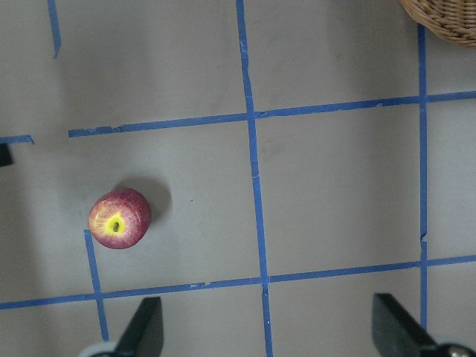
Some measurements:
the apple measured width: 7.7 cm
